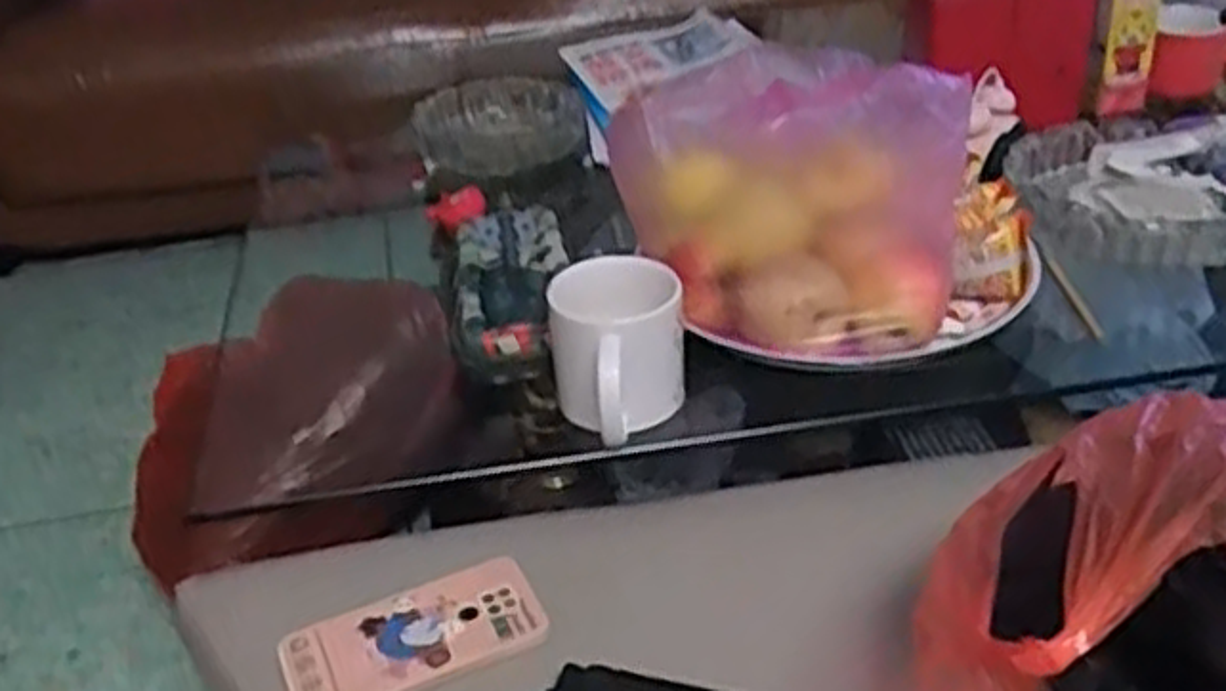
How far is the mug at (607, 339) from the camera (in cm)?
79.8
